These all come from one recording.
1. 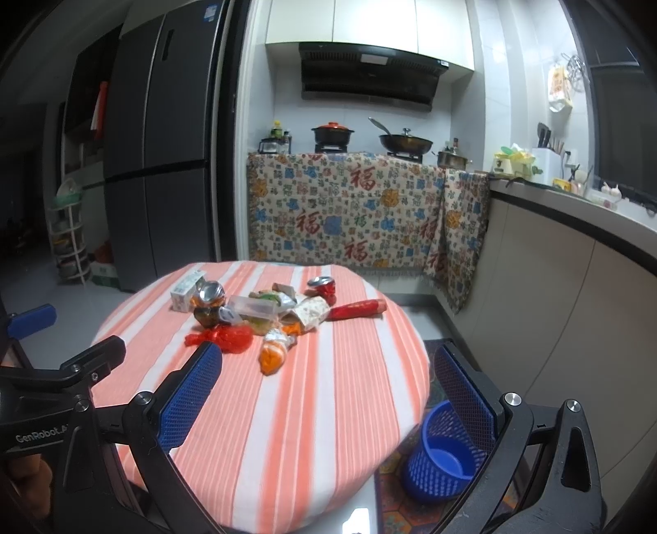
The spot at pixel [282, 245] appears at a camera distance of 124.8 centimetres.
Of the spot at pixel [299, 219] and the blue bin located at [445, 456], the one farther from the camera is the spot at pixel [299, 219].
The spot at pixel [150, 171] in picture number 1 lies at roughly 105.6 centimetres from the camera.
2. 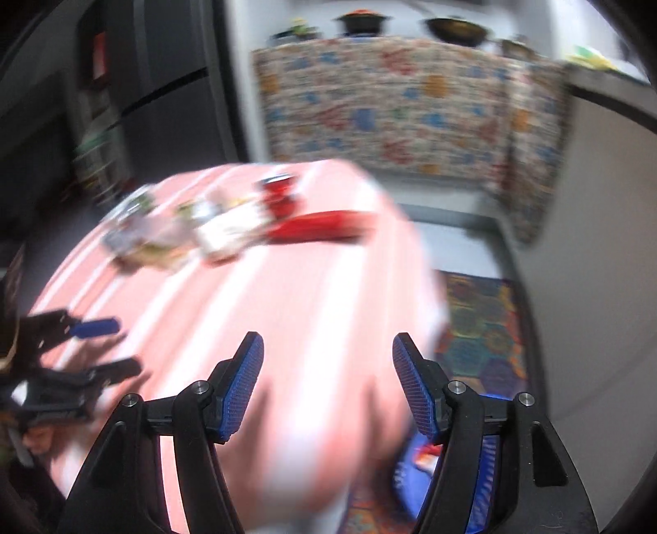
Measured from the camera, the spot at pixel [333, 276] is 23.9 centimetres away.
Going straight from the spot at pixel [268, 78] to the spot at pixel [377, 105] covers 43.6 centimetres.
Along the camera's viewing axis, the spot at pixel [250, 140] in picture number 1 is 109.4 centimetres out.
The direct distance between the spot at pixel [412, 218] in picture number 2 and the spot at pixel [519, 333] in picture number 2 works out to 67.5 centimetres.
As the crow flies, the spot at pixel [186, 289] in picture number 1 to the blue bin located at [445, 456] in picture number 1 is 82.6 centimetres.
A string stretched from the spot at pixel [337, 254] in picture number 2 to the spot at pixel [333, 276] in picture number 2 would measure 3.3 centimetres.
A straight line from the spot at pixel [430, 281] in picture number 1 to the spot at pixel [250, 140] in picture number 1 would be 115.7 centimetres long.
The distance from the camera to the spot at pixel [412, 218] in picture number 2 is 108.6 centimetres.
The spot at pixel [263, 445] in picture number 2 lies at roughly 13.3 centimetres from the camera.
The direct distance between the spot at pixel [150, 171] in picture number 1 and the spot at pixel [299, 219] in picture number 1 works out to 88.8 centimetres.
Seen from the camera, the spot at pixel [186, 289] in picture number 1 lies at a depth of 46.6 centimetres.
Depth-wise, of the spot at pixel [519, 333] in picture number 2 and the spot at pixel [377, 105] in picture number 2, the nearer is the spot at pixel [519, 333] in picture number 2.
